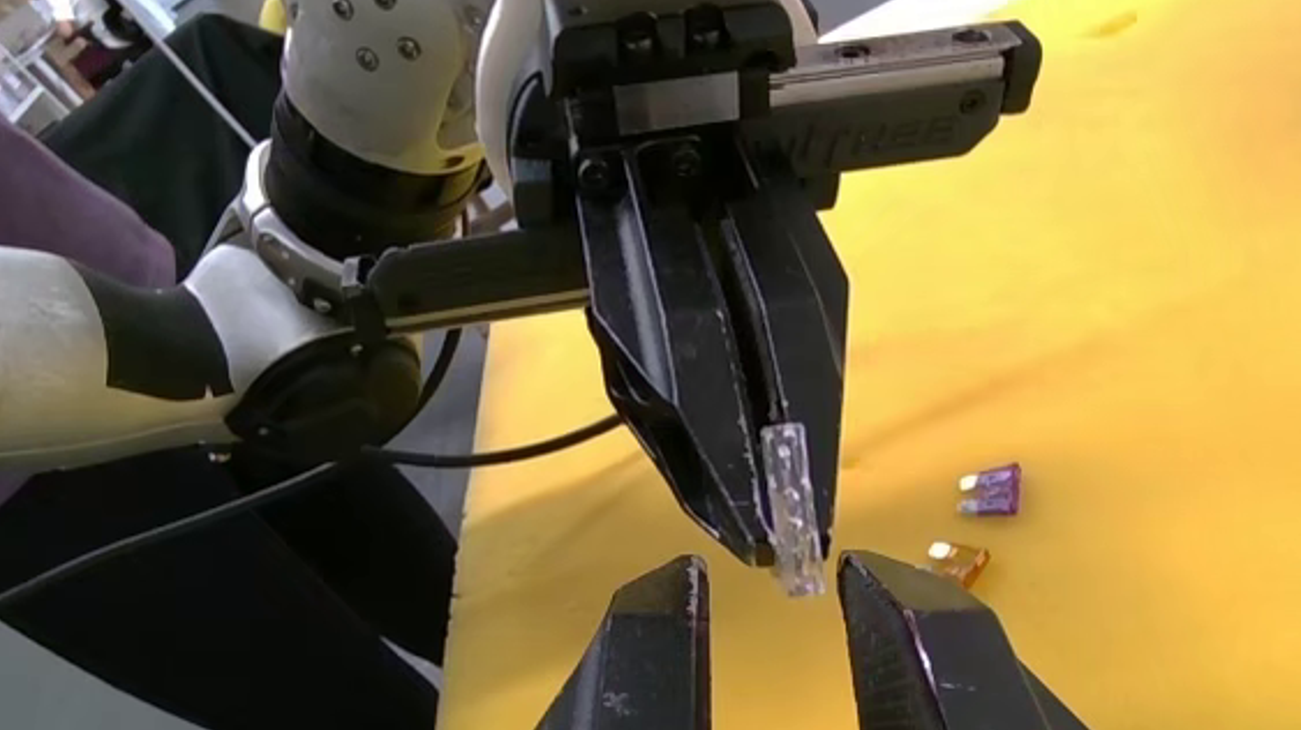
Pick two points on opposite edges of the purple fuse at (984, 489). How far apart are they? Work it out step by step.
True size ≈ 1.8 cm
Edges: (960, 489), (1020, 489)
Size in pixels = 1020 − 960 = 60 px
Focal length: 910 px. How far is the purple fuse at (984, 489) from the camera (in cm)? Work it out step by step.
Depth = focal length × true size ÷ size in pixels = 910 × 1.8 ÷ 60 = 27.3 cm
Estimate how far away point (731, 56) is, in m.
0.13
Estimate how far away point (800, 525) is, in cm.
9.9
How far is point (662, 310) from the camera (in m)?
0.12
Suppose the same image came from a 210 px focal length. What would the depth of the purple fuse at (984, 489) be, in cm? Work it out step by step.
Depth = focal length × true size ÷ size in pixels = 210 × 1.8 ÷ 60 = 6.3 cm
